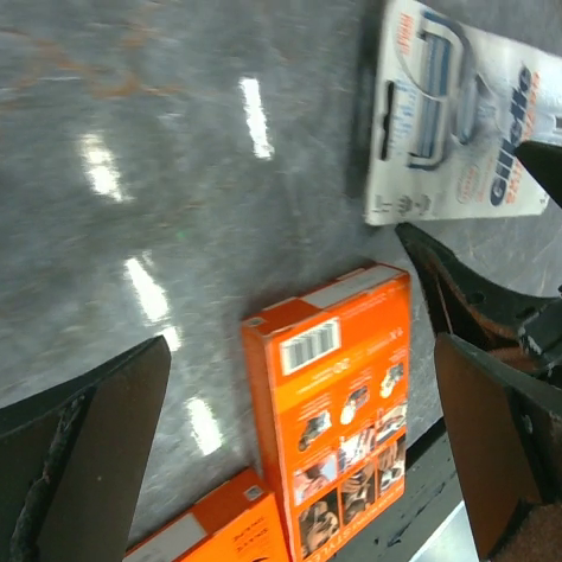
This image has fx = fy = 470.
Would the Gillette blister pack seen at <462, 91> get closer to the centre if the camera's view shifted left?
no
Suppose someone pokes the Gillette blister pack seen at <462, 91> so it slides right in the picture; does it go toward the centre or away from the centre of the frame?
away from the centre
